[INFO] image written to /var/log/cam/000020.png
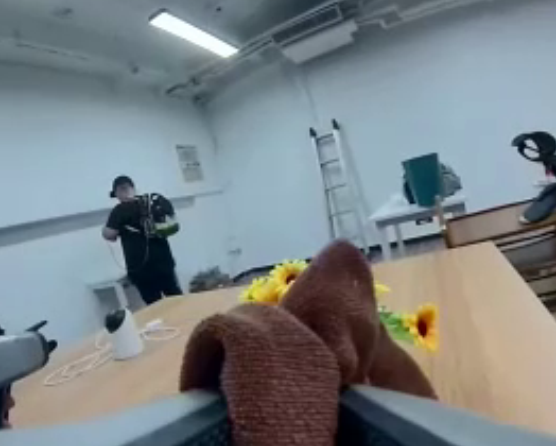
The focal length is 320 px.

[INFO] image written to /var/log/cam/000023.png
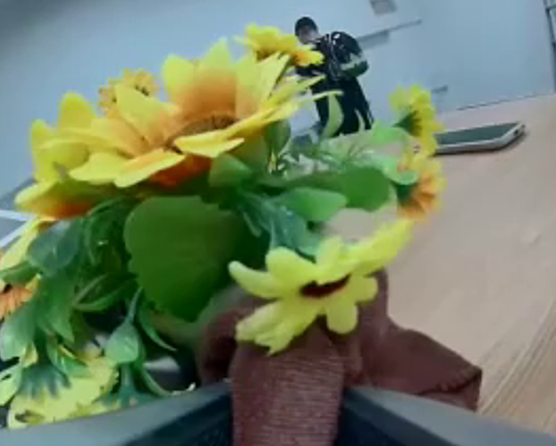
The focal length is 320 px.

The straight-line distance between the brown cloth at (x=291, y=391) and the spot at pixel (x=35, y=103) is 3.40 m.
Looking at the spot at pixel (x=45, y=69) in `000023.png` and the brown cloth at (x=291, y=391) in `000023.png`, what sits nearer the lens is the brown cloth at (x=291, y=391) in `000023.png`.
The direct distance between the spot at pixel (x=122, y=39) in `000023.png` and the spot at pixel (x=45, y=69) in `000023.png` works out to 0.75 m.
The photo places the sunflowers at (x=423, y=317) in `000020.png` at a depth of 0.22 m.
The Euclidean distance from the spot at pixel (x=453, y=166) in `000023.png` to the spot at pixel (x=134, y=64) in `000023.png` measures 3.12 m.
